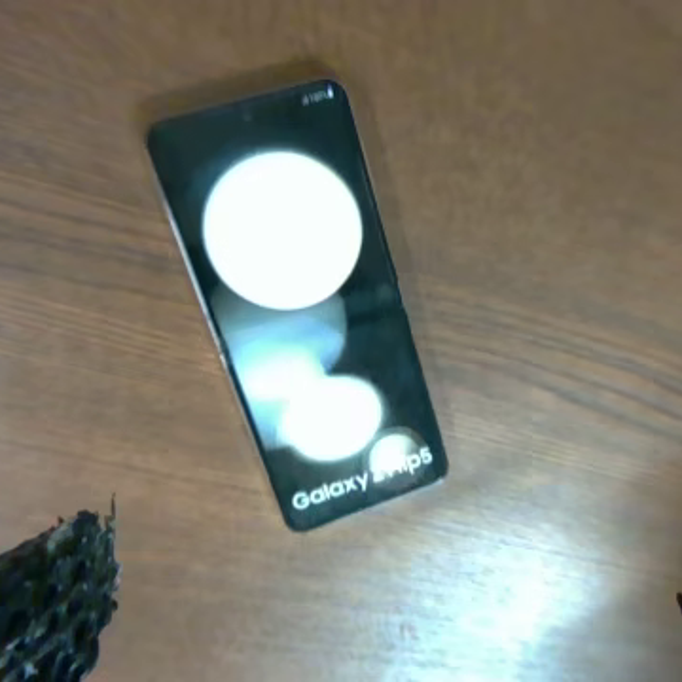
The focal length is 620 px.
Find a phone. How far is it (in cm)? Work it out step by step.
Location: (256, 160)
Opposite edges: (241, 102), (369, 504)
Span in the image = √((369 − 241)² + (504 − 102)²) = 422 px
True span ≈ 16.3 cm
Distance from the camera = focal length × true span ÷ span in the image = 620 × 16.3 ÷ 422 = 23.9 cm
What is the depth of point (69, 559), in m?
0.084
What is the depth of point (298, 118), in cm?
22.0
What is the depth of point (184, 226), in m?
0.220
